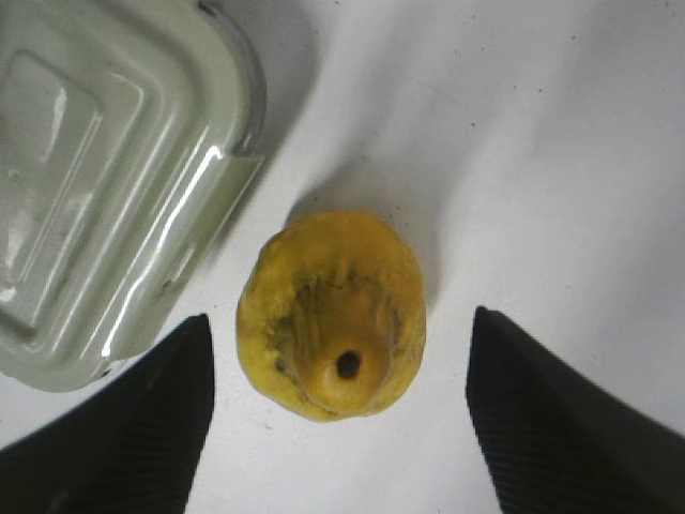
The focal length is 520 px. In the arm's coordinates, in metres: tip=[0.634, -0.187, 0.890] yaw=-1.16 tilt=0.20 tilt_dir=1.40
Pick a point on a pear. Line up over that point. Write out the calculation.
Pear: pixel (333, 311)
Spot straight below the gripper: (345, 328)
Gap right in the image ~ -0.005 m
Gap up in the image ~ 0.001 m
Image right, in the arm's axes = (cos(yaw), sin(yaw)) = (cos(-1.16), sin(-1.16)) = (0.399, -0.917)
Image up, in the arm's axes = (-sin(yaw), cos(yaw)) = (0.917, 0.399)
Move = gap right * image right + gap up * image up = -0.005 * (0.399, -0.917) + 0.001 * (0.917, 0.399) = (-0.001, 0.005) m
Target = tip + move = (0.634, -0.187) + (-0.001, 0.005) = (0.633, -0.182) m
Length of the move = sqrt((-0.001)**2 + 0.005**2) = 0.005 m
Lined up already (within 0.02 m)? 0.005 < 0.02, so yes
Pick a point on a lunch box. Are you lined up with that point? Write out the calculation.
Lunch box: pixel (97, 161)
Spot straight below the gripper: (345, 328)
Gap right in the image ~ -0.076 m
Gap up in the image ~ 0.035 m
Image right, in the arm's axes = (cos(yaw), sin(yaw)) = (cos(-1.16), sin(-1.16)) = (0.399, -0.917)
Image up, in the arm's axes = (-sin(yaw), cos(yaw)) = (0.917, 0.399)
Move = gap right * image right + gap up * image up = -0.076 * (0.399, -0.917) + 0.035 * (0.917, 0.399) = (0.002, 0.084) m
Target = tip + move = (0.634, -0.187) + (0.002, 0.084) = (0.636, -0.103) m
Length of the move = sqrt(0.002**2 + 0.084**2) = 0.084 m
Lined up (within 0.02 m)? 0.084 >= 0.02, so no
